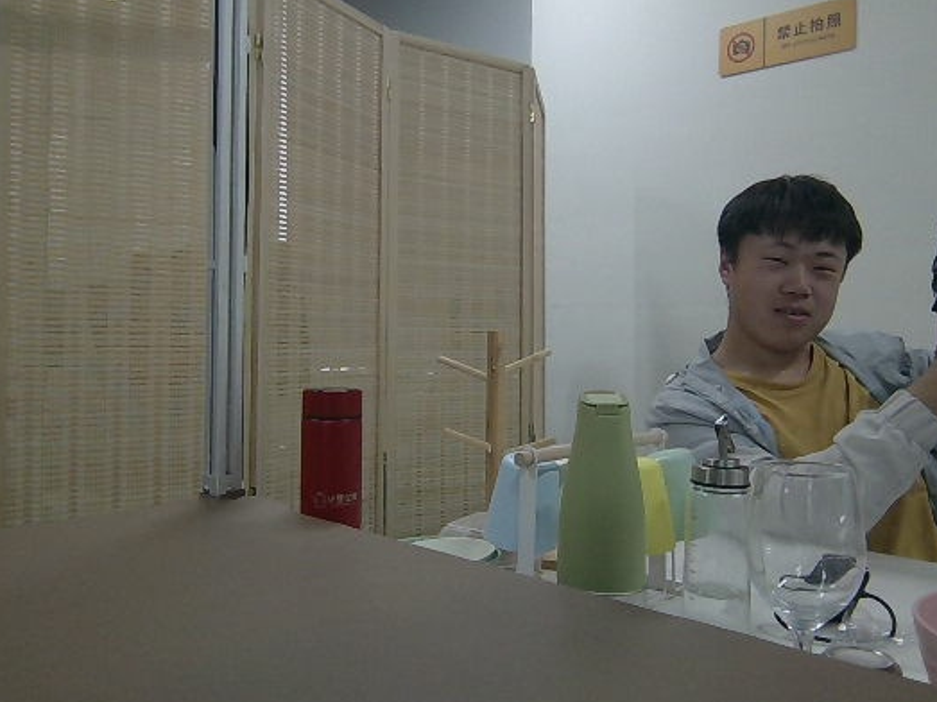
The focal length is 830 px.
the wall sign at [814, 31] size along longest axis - 0.4 meters
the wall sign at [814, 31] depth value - 2.3 meters
